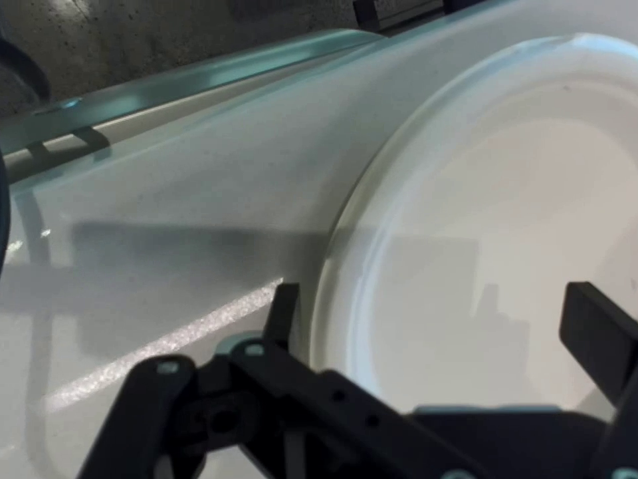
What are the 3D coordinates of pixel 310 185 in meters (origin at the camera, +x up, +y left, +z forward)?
(0.020, 0.003, 0.179)

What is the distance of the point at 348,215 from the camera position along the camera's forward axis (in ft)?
0.611

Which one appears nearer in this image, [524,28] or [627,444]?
[627,444]

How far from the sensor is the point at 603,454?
0.235ft

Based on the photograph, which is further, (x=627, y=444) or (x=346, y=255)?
(x=346, y=255)

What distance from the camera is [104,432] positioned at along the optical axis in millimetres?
91

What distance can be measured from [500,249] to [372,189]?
0.073 meters

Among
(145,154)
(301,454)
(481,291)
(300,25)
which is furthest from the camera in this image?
(300,25)

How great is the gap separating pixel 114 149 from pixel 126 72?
33.40 inches

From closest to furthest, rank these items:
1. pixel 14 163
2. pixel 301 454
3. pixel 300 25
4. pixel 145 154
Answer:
pixel 301 454 < pixel 145 154 < pixel 14 163 < pixel 300 25

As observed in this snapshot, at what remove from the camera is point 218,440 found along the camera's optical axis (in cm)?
11.5

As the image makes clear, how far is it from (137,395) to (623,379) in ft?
0.387

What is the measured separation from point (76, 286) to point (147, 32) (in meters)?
0.869

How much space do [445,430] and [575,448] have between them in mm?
22

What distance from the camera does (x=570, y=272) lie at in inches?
9.23

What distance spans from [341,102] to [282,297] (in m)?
0.075

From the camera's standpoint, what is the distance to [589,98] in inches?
7.94

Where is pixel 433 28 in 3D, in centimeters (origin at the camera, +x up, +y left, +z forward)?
(8.0, -4.3, 18.3)

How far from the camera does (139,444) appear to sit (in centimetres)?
8.7

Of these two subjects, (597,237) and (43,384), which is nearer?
(43,384)

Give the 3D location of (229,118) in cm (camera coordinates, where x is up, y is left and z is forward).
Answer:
(4.0, 2.9, 16.3)

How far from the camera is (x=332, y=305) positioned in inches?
7.43

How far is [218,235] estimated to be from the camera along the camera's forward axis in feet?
0.567
